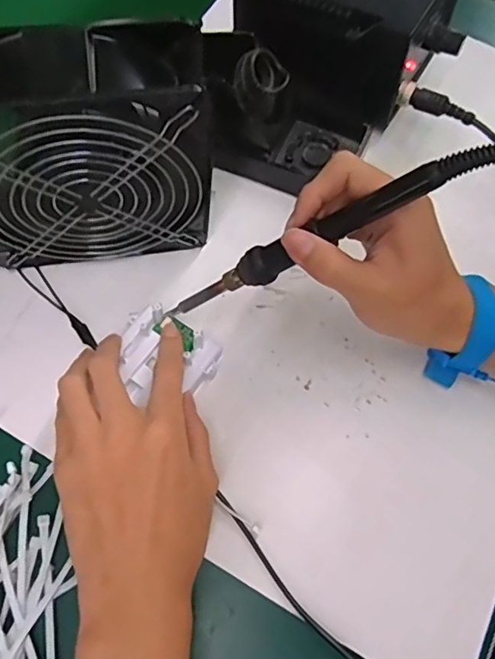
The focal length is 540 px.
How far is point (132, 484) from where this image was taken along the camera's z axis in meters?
0.276

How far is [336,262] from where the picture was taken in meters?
0.286

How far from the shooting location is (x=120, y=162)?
11.55 inches

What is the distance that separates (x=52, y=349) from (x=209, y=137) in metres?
0.189

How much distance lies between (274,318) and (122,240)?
0.118 meters

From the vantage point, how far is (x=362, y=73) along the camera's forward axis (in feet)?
1.347

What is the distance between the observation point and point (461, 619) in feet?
1.003

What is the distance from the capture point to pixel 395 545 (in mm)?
327

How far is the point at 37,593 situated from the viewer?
0.299 meters

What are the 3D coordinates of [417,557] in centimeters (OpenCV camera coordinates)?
(10.0, 13.4, 32.4)

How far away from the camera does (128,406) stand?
0.296 metres

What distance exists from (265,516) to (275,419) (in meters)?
0.061

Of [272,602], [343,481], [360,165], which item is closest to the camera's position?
[360,165]

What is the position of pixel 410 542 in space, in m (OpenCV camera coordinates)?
(0.096, 0.127, 0.328)

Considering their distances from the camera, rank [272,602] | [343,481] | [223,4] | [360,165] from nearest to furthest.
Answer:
1. [360,165]
2. [272,602]
3. [343,481]
4. [223,4]

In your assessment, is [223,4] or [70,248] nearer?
[70,248]

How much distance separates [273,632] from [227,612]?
0.028 metres

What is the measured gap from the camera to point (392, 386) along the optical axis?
36.7 centimetres

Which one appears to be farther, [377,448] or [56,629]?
[377,448]

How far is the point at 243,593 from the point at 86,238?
241 millimetres

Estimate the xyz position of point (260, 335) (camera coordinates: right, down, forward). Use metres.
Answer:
(0.008, 0.004, 0.378)

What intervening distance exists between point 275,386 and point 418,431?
0.316ft

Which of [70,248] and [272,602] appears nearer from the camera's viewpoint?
[272,602]
